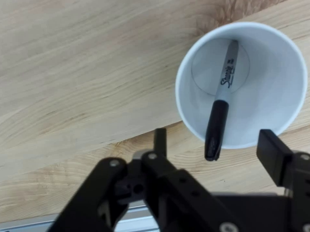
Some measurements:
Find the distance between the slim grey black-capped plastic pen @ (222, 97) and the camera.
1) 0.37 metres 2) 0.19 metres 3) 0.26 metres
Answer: 2
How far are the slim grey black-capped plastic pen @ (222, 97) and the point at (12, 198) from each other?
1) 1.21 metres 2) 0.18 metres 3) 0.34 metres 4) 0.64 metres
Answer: 3
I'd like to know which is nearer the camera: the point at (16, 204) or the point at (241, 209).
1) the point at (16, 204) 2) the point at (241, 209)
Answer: 2
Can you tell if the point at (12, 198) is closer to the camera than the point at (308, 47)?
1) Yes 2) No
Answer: 2
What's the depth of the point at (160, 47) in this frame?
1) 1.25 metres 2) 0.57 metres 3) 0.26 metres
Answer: 3
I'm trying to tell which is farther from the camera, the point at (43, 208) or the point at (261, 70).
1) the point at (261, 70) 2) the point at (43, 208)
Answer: 2
